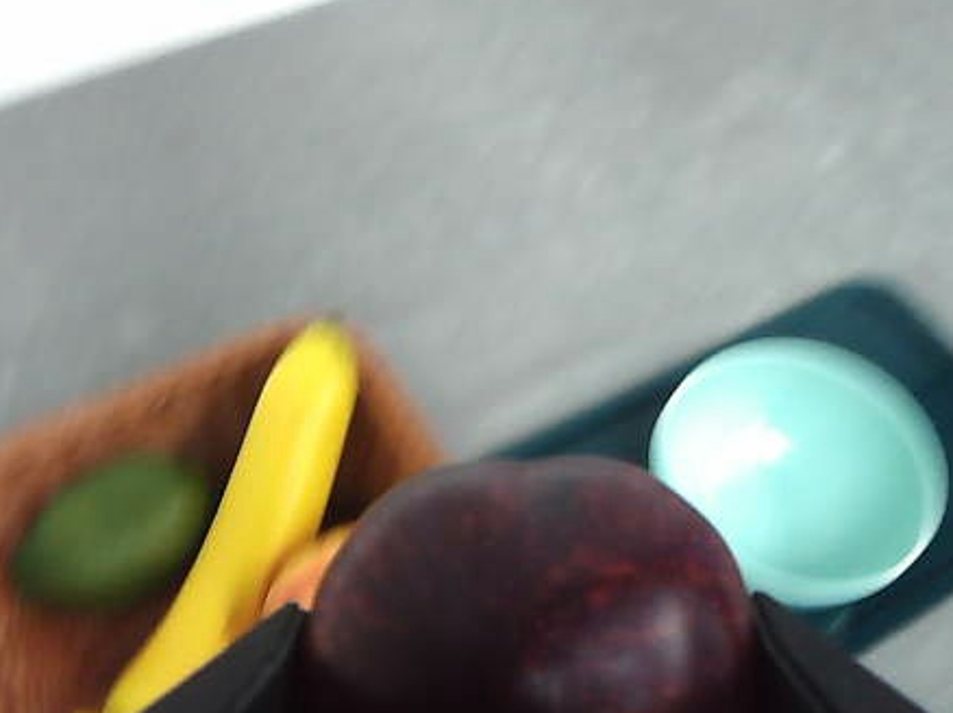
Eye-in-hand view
**On a slide of this picture viewed from its printed side, which way from the banana is the green fruit at column 109, row 527, left or right?
A: left
B: right**
A: left

**If x runs from the photo's left edge rightward, is the green fruit at column 109, row 527's x minus the banana's x positive?
A: no
B: yes**
A: no

